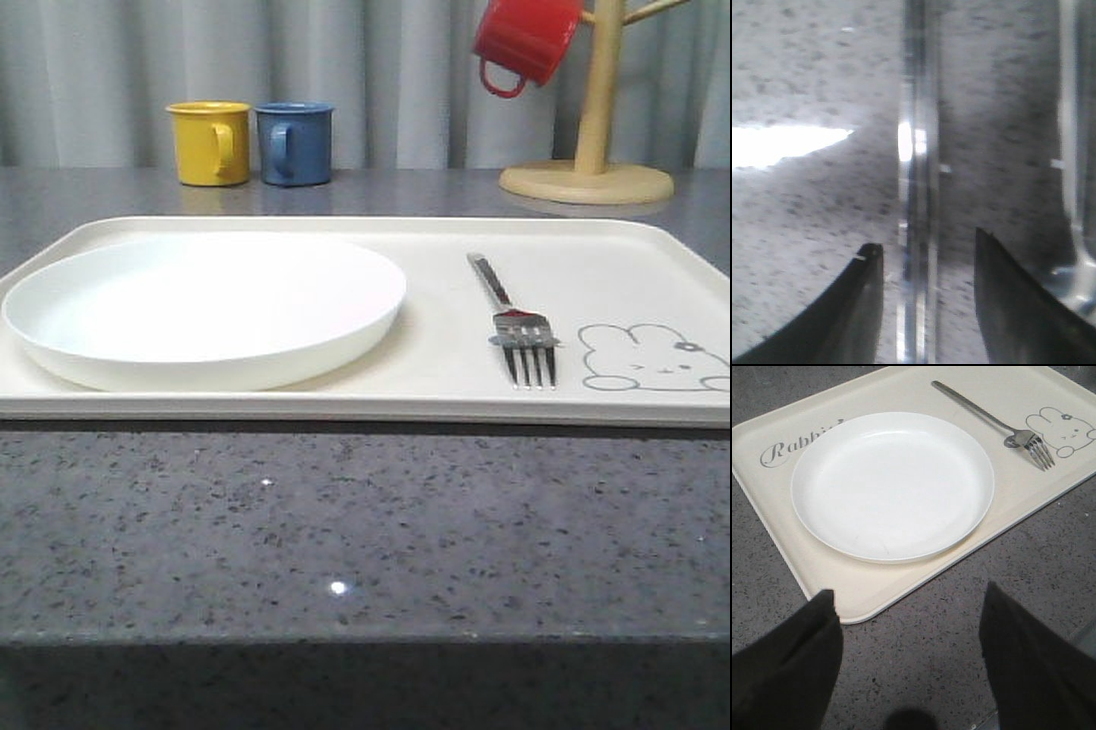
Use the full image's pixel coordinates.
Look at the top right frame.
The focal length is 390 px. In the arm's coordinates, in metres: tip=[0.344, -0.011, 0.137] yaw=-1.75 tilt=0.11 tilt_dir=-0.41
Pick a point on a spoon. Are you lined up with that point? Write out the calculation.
Spoon: pixel (1074, 141)
Going straight down, the gripper lands at: (931, 233)
Offset right in the image: about 0.050 m
Offset up in the image: about 0.032 m
Image right, in the arm's axes = (cos(yaw), sin(yaw)) = (cos(-1.75), sin(-1.75)) = (-0.178, -0.984)
Image up, in the arm's axes = (-sin(yaw), cos(yaw)) = (0.984, -0.178)
Move = offset right * image right + offset up * image up = 0.050 * (-0.178, -0.984) + 0.032 * (0.984, -0.178) = (0.023, -0.055) m
Goal = tip + move = (0.344, -0.011) + (0.023, -0.055) = (0.367, -0.066) m
Distance to move = sqrt(0.023^2 + (-0.055)^2) = 0.060 m
Lined up (within 0.02 m)? 0.060 >= 0.02, so no
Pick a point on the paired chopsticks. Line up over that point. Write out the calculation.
Paired chopsticks: pixel (917, 141)
Going straight down, the gripper lands at: (931, 233)
Offset right in the image: about -0.004 m
Offset up in the image: about 0.034 m
Image right, in the arm's axes = (cos(yaw), sin(yaw)) = (cos(-1.75), sin(-1.75)) = (-0.178, -0.984)
Image up, in the arm's axes = (-sin(yaw), cos(yaw)) = (0.984, -0.178)
Move = offset right * image right + offset up * image up = -0.004 * (-0.178, -0.984) + 0.034 * (0.984, -0.178) = (0.034, -0.002) m
Goal = tip + move = (0.344, -0.011) + (0.034, -0.002) = (0.378, -0.013) m
Distance to move = sqrt(0.034^2 + (-0.002)^2) = 0.034 m
Lined up already (within 0.02 m)? 0.034 >= 0.02, so no
